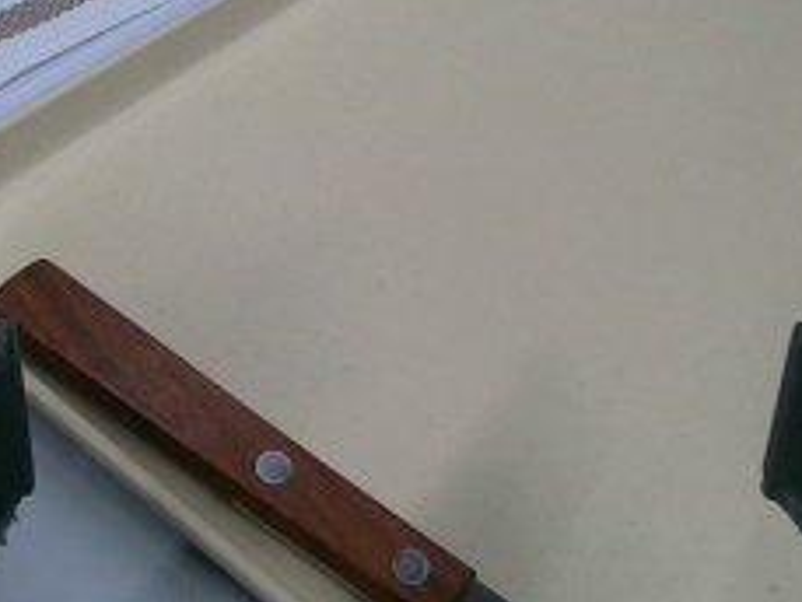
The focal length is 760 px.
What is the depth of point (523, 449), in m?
0.150
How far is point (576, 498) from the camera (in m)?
0.146
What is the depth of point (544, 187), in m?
0.194
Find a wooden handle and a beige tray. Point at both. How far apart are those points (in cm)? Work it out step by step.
Wooden handle: pixel (85, 341), depth ≈ 13.7 cm
Beige tray: pixel (611, 120), depth ≈ 21.4 cm
Difference in the image plane ≈ 13.6 cm
Depth difference = 21.4 - 13.7 = 7.7 cm
Total distance = √(difference in the image plane² + depth difference²) = √(13.6² + 7.7²) = 15.6 cm
